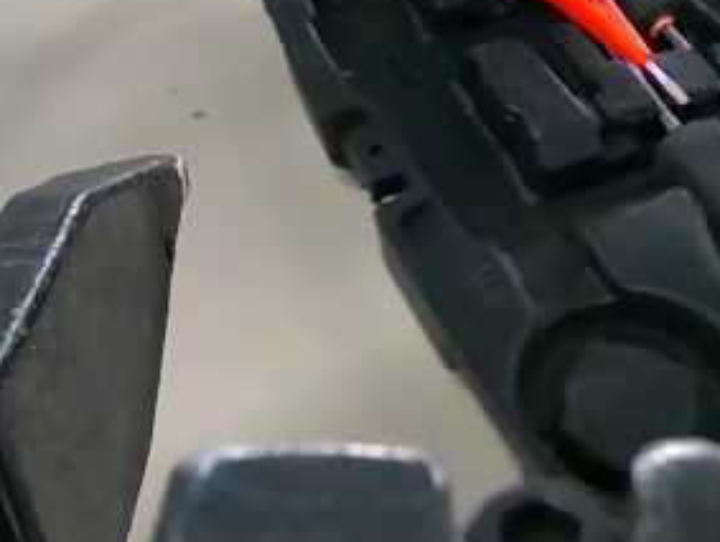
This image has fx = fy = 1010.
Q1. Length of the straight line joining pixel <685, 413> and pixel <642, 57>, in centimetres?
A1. approx. 11.5 cm

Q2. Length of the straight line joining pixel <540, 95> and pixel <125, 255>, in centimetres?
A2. approx. 22.0 cm

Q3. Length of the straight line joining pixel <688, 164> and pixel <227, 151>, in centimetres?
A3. approx. 13.4 cm

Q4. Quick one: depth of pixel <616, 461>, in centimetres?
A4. approx. 22.8 cm

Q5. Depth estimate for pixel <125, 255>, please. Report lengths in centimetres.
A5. approx. 8.4 cm

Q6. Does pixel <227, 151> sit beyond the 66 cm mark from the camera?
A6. no

